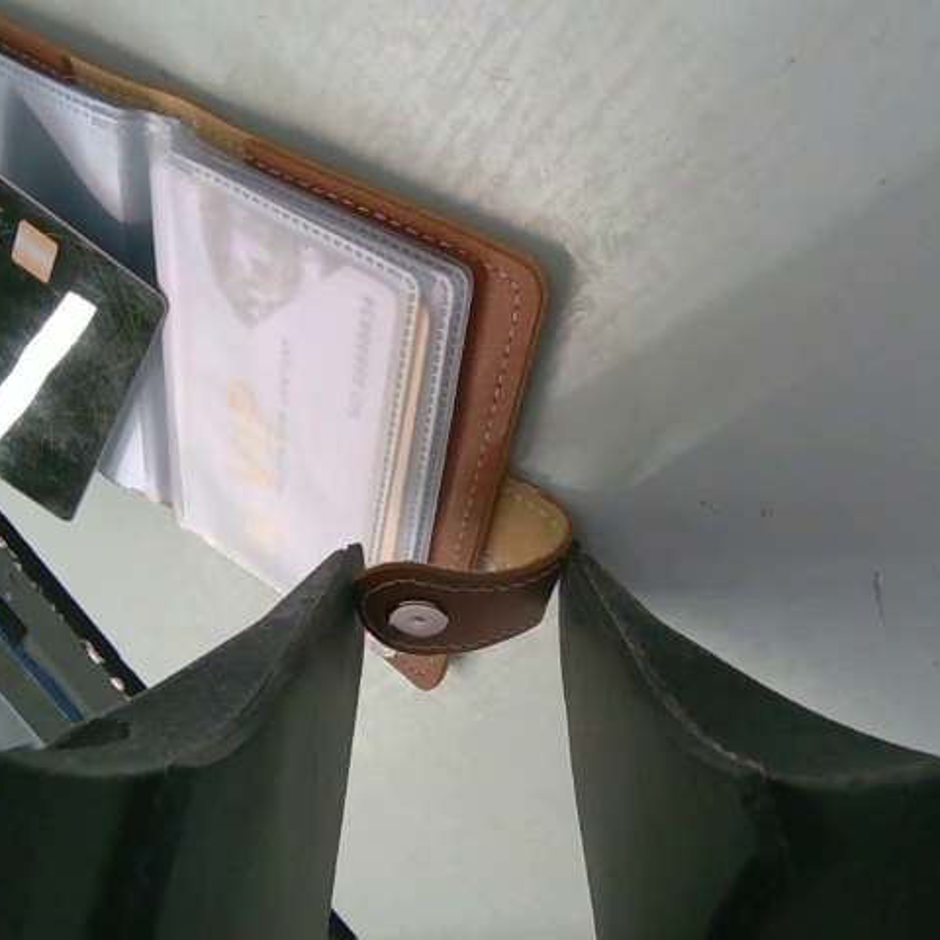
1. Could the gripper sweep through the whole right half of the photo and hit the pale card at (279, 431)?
no
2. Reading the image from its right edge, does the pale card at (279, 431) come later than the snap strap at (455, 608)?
yes
